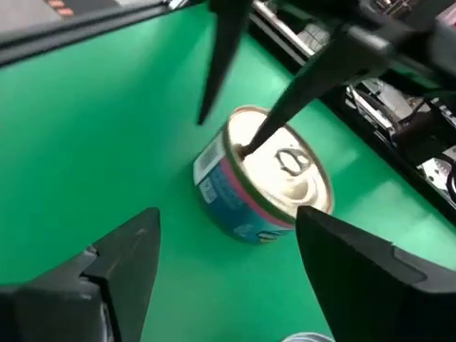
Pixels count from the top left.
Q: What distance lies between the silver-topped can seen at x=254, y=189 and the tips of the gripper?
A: 0.06m away.
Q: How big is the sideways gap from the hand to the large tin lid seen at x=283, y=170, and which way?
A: From here, 0.04m right.
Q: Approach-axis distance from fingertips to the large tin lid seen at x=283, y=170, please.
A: About 0.08m.
